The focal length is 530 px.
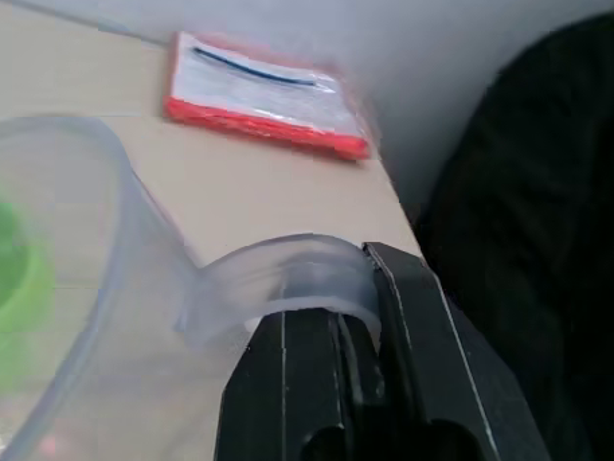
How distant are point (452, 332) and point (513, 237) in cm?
57.2

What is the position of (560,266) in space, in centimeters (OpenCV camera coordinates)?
(28.2, 4.1, 58.1)

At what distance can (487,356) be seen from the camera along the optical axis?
0.211ft

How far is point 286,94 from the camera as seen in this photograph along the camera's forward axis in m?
0.64

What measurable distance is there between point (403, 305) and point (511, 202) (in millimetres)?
582

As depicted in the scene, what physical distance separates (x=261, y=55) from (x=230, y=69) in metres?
0.08

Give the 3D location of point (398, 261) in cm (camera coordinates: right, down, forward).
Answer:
(1.4, 0.5, 8.2)

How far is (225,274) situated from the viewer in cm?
8.9

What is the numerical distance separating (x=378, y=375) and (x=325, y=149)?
0.56 meters

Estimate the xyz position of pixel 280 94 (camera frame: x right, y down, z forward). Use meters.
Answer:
(-0.031, -0.157, 0.627)

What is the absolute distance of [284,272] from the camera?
0.08 meters

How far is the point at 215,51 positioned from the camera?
25.49 inches

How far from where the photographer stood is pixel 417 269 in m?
0.08

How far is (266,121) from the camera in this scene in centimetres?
57.0

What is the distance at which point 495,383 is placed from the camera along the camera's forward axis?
61 millimetres

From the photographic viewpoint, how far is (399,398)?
2.42 inches

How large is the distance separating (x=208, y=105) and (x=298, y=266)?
495mm

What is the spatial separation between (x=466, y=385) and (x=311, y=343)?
0.065 feet
